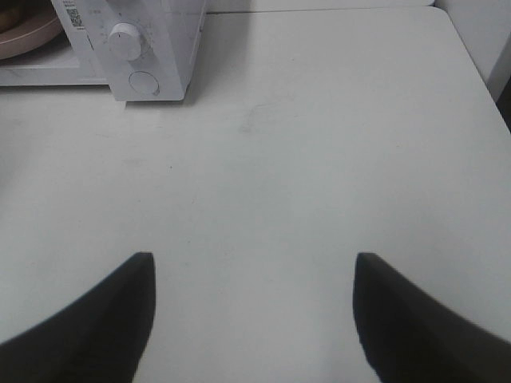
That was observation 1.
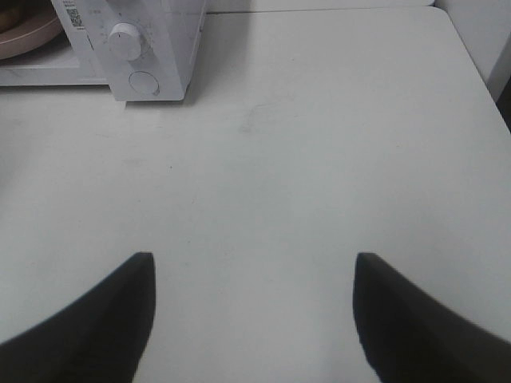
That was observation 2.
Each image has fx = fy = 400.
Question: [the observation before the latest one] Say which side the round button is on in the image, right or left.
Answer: left

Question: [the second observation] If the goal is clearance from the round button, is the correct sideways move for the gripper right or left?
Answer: right

